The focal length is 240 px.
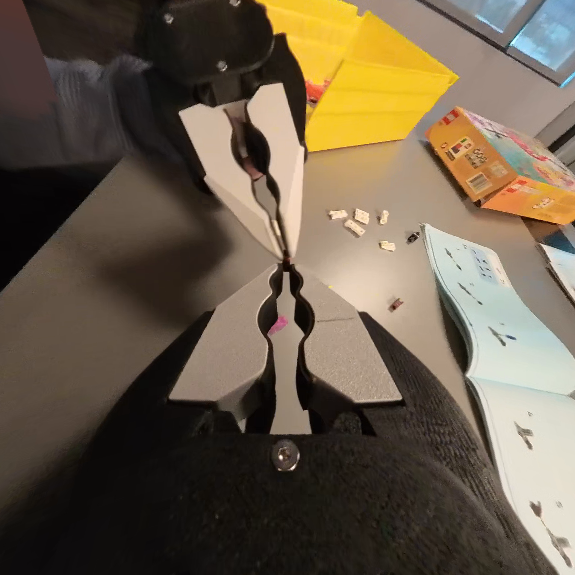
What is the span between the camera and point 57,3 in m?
1.61

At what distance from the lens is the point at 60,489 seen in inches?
4.18

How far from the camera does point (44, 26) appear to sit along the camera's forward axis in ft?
4.72

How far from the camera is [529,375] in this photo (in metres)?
0.22

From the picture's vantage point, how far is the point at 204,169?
0.14 metres

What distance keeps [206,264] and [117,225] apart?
2.77 inches

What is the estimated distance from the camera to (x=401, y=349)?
0.08 m

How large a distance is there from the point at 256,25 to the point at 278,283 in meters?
0.15

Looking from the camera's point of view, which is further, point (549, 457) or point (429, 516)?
point (549, 457)

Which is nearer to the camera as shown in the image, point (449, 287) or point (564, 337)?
point (449, 287)

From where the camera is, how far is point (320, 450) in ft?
0.17

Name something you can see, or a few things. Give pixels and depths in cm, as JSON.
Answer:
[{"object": "open pale-blue instruction booklet", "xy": [497, 326], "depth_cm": 23.2}, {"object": "grey table", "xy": [155, 249], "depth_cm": 17.9}, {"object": "set box", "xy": [497, 165], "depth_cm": 36.7}, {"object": "yellow bin", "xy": [373, 93], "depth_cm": 28.6}]

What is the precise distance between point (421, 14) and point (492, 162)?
108.31 inches

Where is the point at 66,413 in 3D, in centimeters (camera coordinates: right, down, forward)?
(-10.9, 6.2, 11.9)

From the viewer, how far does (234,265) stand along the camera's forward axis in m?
0.19

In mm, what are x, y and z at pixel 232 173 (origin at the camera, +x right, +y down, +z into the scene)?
(-31, -64, 137)

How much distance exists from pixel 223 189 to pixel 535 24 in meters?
3.55

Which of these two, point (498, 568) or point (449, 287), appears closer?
point (498, 568)
